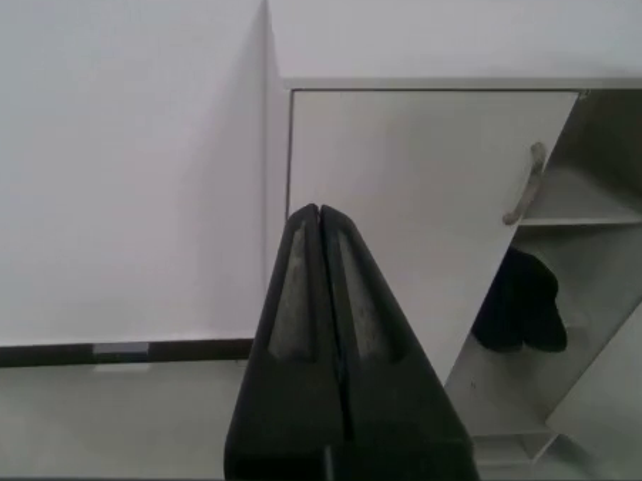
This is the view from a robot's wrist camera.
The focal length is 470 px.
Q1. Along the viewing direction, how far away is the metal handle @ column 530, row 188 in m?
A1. 0.428

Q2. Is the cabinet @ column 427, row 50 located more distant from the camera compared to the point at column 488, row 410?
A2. no

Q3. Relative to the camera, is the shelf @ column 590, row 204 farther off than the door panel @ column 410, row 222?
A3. yes

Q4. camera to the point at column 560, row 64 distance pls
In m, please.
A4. 0.387

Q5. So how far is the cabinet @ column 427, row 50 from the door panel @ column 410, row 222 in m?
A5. 0.150

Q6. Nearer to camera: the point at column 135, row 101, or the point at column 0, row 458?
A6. point at column 135, row 101

